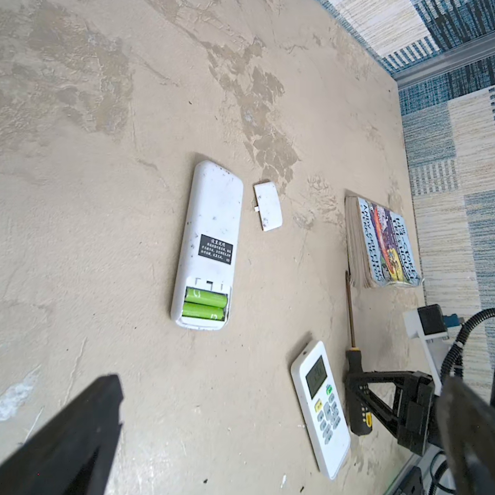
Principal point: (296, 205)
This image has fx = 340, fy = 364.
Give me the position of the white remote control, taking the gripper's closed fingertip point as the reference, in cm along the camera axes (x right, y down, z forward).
(-6.0, -1.4, 19.8)
